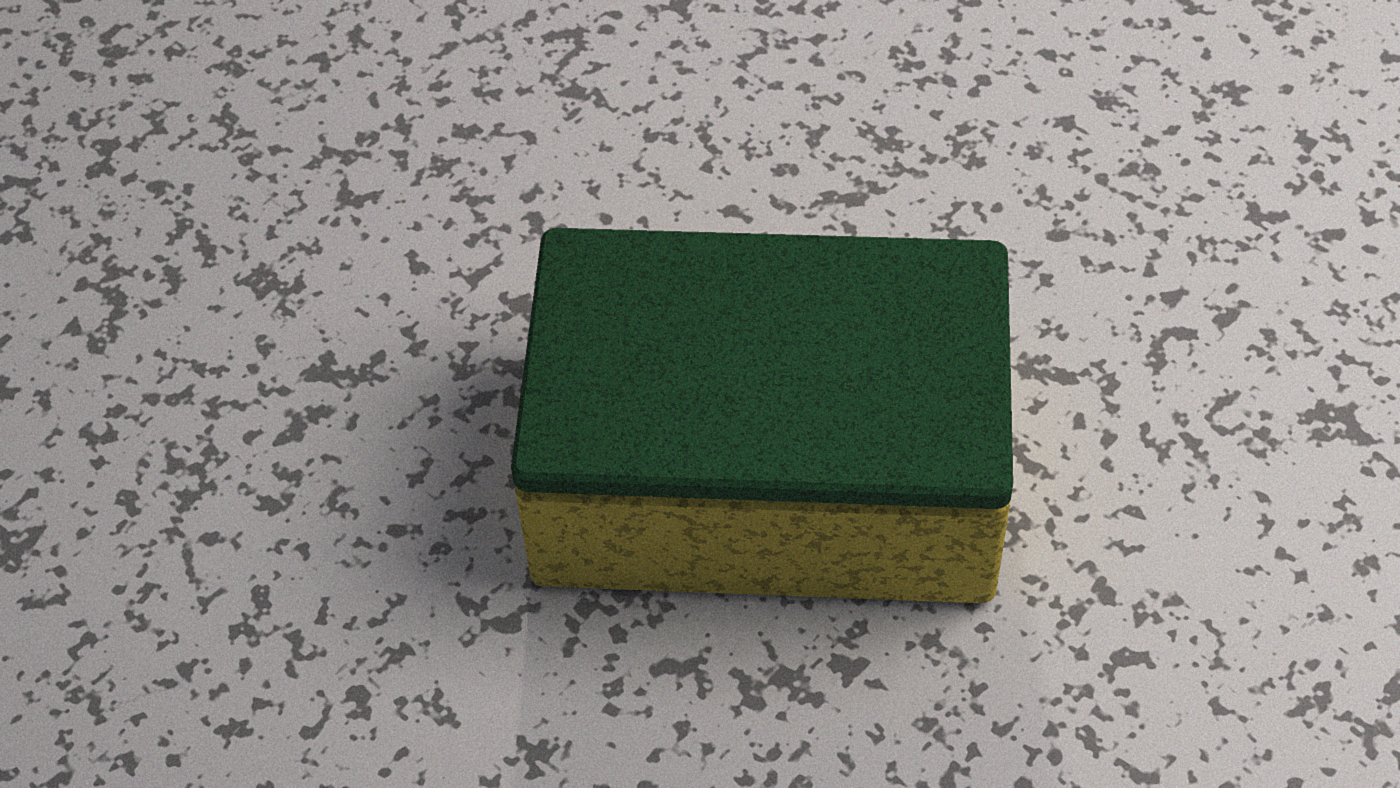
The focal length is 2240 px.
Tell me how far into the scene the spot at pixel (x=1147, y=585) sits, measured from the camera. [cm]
about 42.2 cm

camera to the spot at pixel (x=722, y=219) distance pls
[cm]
about 47.6 cm

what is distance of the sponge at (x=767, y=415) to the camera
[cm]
about 39.8 cm

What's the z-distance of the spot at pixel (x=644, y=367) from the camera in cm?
about 40.5 cm

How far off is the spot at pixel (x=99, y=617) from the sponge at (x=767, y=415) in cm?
about 13.4 cm

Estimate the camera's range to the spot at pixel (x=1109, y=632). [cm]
about 41.6 cm

